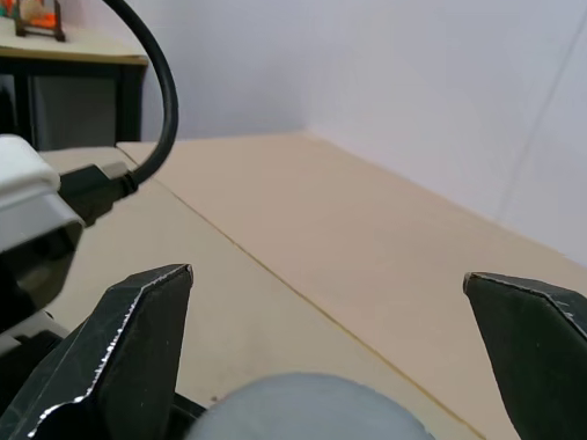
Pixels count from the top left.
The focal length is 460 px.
(1) Tell me which of point (416,397) and point (470,286) sits nearer to the lens.
1) point (470,286) 2) point (416,397)
Solution: 1) point (470,286)
(2) I need to know which is nearer the camera, point (494,313) or point (576,382).
1) point (494,313) 2) point (576,382)
Solution: 2) point (576,382)
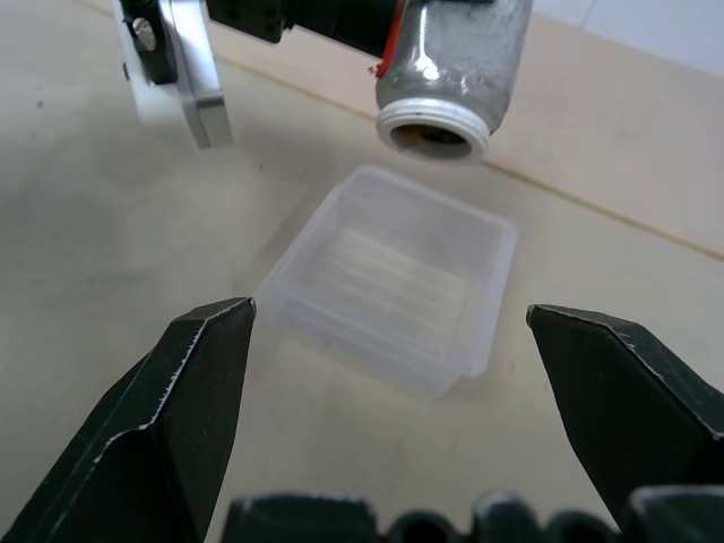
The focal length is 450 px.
(3) Tell me which of the box near (389,278) and point (658,355) sits nearer to the lens.
1) point (658,355) 2) the box near (389,278)
Solution: 1) point (658,355)
(4) I need to know which is nearer the camera, point (230,339) or point (157,368).
1) point (230,339) 2) point (157,368)
Solution: 2) point (157,368)
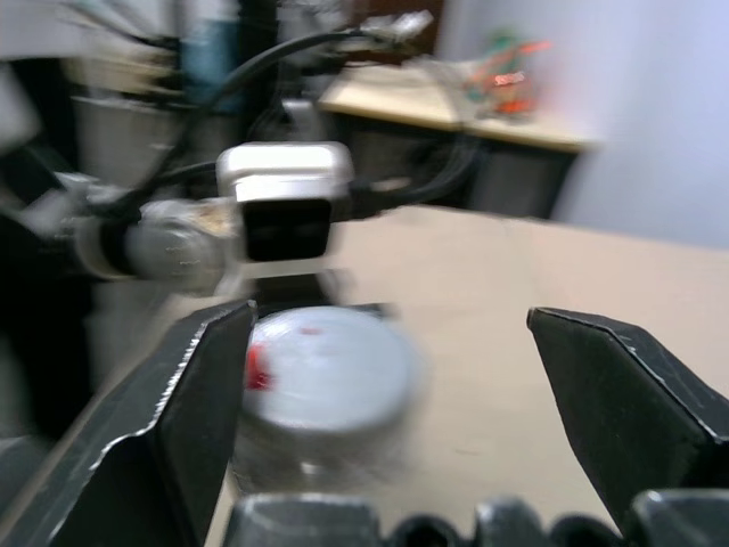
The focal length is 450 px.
(5) Tell me which of point (95,225) and point (278,234) sits nearer to the lens.
1) point (95,225) 2) point (278,234)
Solution: 2) point (278,234)
(6) I need to know which is nearer the camera, point (230,182) or point (139,254).
1) point (230,182) 2) point (139,254)
Solution: 1) point (230,182)
